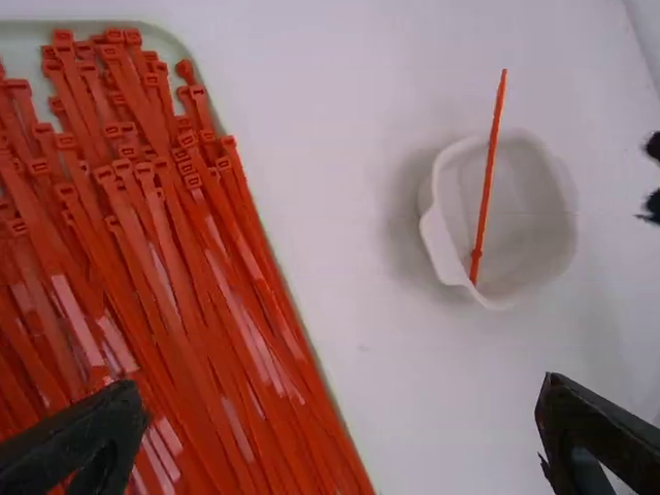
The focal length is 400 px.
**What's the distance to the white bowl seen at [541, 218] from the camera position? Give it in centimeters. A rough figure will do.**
42 cm

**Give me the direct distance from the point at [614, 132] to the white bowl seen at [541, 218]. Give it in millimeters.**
311 mm

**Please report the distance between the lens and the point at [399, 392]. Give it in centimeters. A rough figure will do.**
30 cm

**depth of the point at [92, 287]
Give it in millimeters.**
198 mm

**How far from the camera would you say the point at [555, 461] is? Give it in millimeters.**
87 mm

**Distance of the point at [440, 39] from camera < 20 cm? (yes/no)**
no

